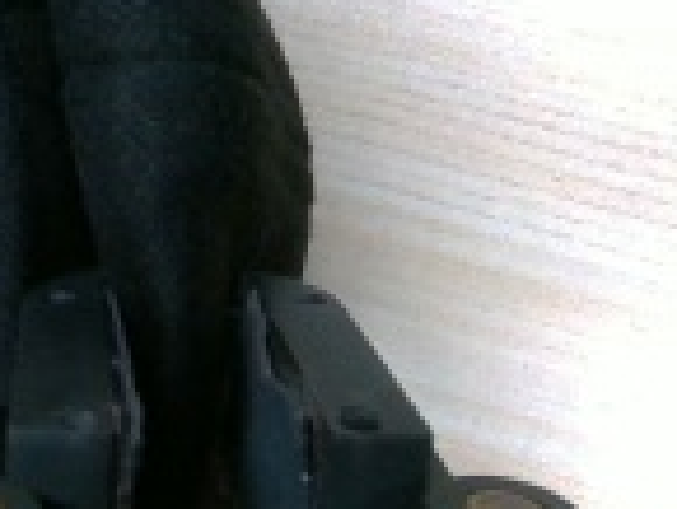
[request] Looking at this photo, what's the depth of pixel (436, 179), in mm?
[reply] Roughly 165mm.
[request] Give me the depth of pixel (515, 231). Give it in mm.
[reply] I'd say 165mm.
[request] nearer the camera? pixel (422, 217) or pixel (189, 147)
[reply] Looks like pixel (189, 147).
[request] What is the distance between the camera and pixel (487, 119), in mm?
[reply] 163mm from the camera.
